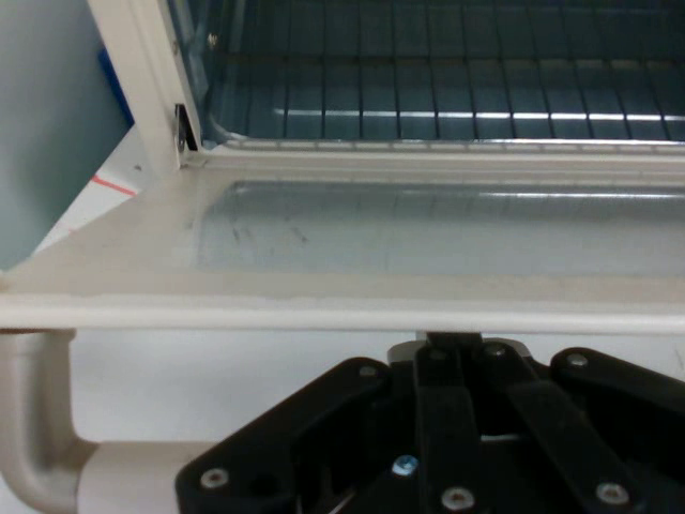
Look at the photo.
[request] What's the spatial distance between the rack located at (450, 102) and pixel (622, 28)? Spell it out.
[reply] Fourteen centimetres.
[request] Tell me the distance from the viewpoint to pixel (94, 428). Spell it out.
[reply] Thirty-six centimetres.
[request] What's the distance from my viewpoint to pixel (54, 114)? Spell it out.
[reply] Sixty-two centimetres.
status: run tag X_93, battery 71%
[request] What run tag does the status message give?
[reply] The run tag is X_93.
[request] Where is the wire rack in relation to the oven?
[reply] The wire rack is inside the oven.
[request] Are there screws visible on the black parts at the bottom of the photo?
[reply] Yes, there are.
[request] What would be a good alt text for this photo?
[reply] A black robot gripper at the handle of a cream-coloured oven with its door open.
